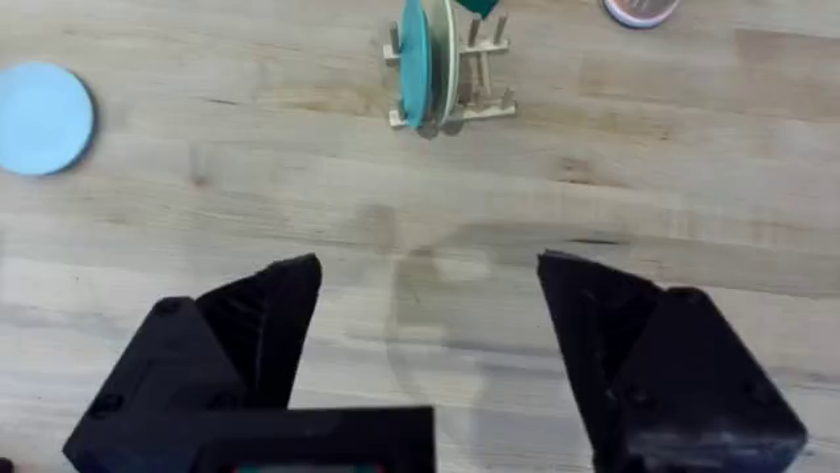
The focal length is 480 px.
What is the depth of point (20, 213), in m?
0.485
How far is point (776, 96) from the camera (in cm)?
49.8
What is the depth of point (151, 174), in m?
0.488
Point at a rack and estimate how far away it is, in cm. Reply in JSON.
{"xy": [488, 112], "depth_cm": 47.7}
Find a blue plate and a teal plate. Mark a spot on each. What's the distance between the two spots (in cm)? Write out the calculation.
Blue plate: pixel (43, 118), depth ≈ 48.6 cm
Teal plate: pixel (415, 62), depth ≈ 40.9 cm
Difference across the image ≈ 37.9 cm
Depth difference = 48.6 - 40.9 = 7.7 cm
Total distance = √(difference across the image² + depth difference²) = √(37.9² + 7.7²) = 38.7 cm
